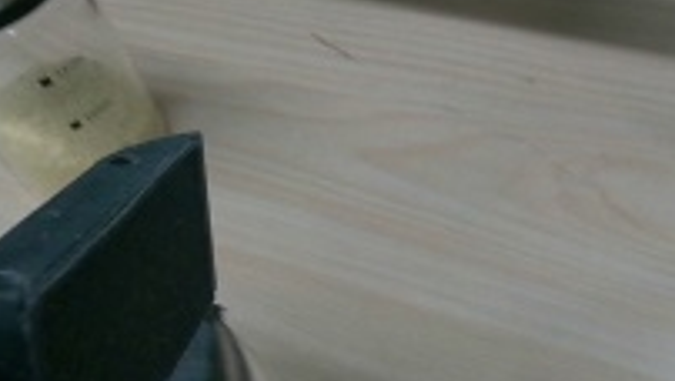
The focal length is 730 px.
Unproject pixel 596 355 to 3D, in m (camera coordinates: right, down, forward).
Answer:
(0.079, 0.051, 0.218)

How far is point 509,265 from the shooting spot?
0.243 metres

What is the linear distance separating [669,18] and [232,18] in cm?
20.6

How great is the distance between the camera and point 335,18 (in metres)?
0.343

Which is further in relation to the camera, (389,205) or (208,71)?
(208,71)

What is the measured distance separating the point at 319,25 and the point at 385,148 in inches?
3.46

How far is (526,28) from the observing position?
0.312m

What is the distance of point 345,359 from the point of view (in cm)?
23.8

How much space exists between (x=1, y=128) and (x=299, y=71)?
11.7 cm

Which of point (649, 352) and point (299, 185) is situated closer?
point (649, 352)

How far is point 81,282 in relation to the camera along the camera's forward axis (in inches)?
2.73

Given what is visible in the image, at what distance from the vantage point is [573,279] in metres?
0.235

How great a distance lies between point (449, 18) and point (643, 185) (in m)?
0.124

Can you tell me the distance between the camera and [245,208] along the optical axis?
28.4 centimetres

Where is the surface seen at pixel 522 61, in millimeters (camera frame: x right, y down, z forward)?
(79, -55, 300)

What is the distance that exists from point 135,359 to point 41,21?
0.192 metres

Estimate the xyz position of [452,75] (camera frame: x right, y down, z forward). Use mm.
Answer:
(50, -49, 304)

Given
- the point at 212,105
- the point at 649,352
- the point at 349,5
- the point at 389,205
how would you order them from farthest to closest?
the point at 349,5 → the point at 212,105 → the point at 389,205 → the point at 649,352

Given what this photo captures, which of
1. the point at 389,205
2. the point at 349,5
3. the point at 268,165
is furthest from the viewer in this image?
the point at 349,5

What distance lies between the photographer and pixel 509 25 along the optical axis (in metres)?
0.317

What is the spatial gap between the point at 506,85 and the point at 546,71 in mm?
18

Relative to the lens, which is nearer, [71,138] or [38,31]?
[38,31]

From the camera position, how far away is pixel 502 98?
0.952 feet
